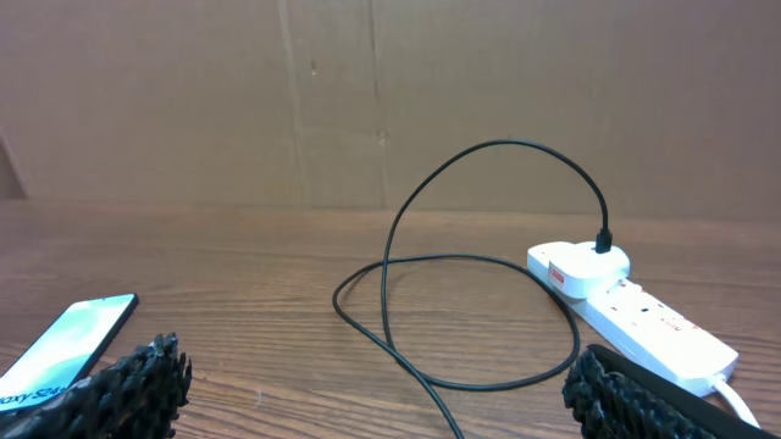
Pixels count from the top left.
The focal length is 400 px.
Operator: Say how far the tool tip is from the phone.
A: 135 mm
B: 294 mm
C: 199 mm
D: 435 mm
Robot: D
